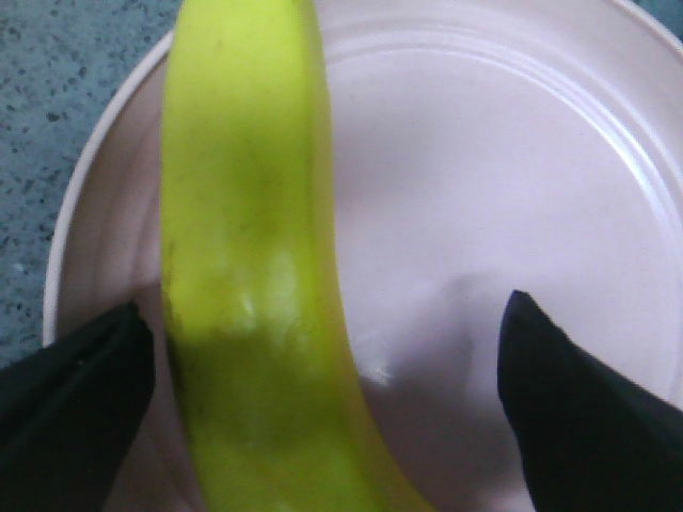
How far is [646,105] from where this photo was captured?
0.155 meters

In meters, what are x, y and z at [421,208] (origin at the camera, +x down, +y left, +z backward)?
(-0.007, -0.023, -0.152)

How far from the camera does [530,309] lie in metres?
0.103

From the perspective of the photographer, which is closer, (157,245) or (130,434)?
(130,434)

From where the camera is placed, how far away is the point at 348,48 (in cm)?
14.0

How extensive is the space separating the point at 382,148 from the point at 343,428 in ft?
0.262

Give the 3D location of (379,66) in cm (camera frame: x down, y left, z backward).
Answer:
(-4.6, -1.0, -14.6)

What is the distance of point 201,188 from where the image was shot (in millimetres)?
103

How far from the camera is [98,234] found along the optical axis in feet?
0.398

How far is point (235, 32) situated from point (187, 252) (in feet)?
0.148

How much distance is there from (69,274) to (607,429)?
0.109 metres

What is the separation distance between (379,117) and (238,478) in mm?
99

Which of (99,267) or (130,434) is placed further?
(99,267)

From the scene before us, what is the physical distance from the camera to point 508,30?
0.484ft

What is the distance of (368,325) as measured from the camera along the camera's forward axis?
14.5cm

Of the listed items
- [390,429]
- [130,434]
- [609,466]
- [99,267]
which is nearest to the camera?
[609,466]

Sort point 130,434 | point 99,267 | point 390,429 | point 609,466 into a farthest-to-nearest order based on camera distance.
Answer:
point 390,429
point 99,267
point 130,434
point 609,466

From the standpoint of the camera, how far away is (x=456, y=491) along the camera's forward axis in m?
0.141

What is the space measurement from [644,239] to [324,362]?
0.113 m

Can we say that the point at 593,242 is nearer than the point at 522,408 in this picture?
No

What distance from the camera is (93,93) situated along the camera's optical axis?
0.494ft

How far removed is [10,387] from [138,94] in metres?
0.078

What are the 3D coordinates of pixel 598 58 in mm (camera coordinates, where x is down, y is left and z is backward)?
(-50, -73, -151)
